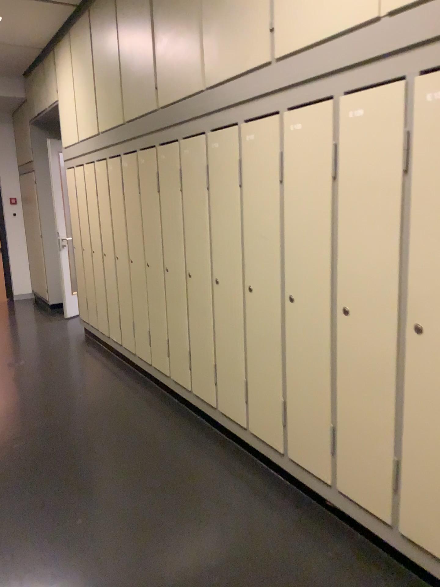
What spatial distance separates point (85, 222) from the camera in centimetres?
488

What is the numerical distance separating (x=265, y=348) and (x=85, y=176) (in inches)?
122

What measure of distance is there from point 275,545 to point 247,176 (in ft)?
5.33

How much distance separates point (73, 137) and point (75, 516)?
3.63 meters

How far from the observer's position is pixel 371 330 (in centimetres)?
178

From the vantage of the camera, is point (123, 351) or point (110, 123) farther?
point (123, 351)

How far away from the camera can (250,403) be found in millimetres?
2557

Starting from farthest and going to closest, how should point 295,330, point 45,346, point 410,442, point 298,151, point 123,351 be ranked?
point 45,346 → point 123,351 → point 295,330 → point 298,151 → point 410,442

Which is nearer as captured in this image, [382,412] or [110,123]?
[382,412]

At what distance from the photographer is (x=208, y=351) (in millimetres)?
2873

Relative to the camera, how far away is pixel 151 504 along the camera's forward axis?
2.26 m

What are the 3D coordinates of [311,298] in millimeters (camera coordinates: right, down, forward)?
(391, 47, 2047)

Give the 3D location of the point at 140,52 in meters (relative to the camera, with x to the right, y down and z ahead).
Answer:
(-0.52, -1.54, 3.18)

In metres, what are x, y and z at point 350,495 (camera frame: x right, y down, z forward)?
(0.54, 0.86, 1.99)

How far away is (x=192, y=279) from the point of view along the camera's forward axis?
2941 millimetres

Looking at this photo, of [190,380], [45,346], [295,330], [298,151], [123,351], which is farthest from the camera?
[45,346]

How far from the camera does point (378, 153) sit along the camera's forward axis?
5.42 ft

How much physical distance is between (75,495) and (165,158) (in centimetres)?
202

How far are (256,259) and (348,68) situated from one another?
0.93 metres

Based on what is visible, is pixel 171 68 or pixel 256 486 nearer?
pixel 256 486

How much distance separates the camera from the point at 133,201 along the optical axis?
143 inches

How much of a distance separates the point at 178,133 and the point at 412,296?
1.83 m

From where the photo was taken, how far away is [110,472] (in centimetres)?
255
